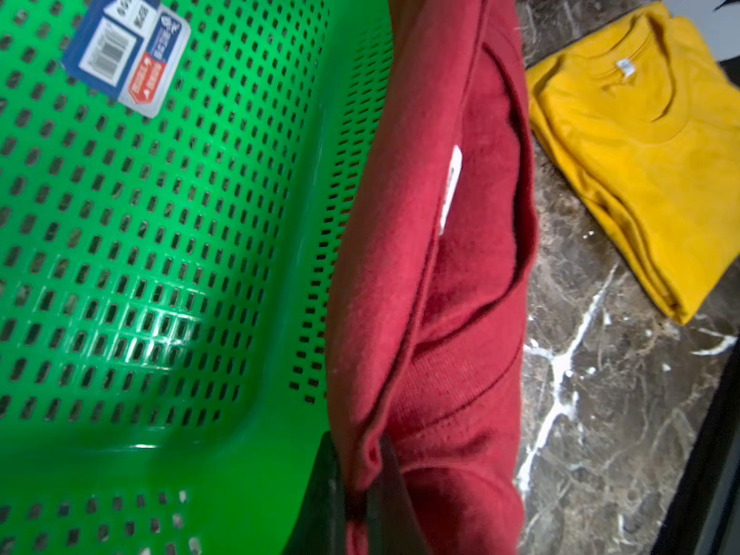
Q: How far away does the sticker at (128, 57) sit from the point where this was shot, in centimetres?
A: 13.9 centimeters.
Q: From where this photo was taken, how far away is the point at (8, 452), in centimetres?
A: Its depth is about 11.4 centimeters.
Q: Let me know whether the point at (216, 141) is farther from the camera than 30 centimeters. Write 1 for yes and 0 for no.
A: 0
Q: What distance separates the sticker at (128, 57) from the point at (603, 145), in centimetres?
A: I get 33.0 centimeters.
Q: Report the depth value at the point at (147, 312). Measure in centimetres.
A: I'd say 13.9 centimeters.
